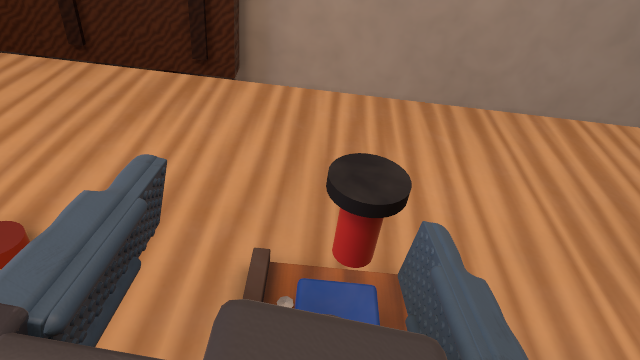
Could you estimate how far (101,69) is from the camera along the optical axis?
2.839 ft

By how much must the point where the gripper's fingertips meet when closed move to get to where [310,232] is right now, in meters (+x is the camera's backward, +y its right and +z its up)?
(-0.398, -0.002, -0.055)

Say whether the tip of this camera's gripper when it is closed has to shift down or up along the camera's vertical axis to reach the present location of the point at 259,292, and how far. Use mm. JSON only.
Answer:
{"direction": "down", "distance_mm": 101}

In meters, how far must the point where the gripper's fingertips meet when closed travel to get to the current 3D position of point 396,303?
0.345

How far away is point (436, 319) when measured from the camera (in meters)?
0.127

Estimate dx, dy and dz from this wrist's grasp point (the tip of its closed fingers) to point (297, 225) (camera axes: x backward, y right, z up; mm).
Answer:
(-406, -20, -46)

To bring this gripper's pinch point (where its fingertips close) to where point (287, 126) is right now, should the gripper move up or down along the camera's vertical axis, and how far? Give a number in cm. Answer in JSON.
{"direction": "up", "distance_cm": 11.4}

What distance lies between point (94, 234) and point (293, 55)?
2498 millimetres

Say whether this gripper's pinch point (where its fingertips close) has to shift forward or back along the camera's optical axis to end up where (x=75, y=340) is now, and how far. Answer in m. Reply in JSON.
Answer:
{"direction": "back", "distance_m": 0.061}

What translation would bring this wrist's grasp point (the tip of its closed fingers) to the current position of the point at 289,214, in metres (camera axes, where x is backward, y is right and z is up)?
(-0.422, -0.032, -0.032)

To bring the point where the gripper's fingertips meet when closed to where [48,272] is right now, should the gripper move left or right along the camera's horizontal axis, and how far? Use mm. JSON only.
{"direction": "left", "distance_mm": 46}

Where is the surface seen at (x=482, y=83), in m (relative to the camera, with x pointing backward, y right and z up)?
(-2.550, 0.998, 0.593)

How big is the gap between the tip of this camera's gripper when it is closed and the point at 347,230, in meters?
0.156

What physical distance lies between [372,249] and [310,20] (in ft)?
7.371

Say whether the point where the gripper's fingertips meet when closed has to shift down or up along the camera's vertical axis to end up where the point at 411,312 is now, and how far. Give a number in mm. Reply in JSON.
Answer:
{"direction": "down", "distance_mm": 31}

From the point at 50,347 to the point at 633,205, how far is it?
84.2 cm

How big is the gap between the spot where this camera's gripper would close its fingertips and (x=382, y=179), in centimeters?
14.9

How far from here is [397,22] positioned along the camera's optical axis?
234.5 centimetres

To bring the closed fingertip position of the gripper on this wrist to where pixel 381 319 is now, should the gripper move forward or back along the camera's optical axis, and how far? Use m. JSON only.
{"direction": "forward", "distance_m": 0.289}

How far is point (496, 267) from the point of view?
1.781ft
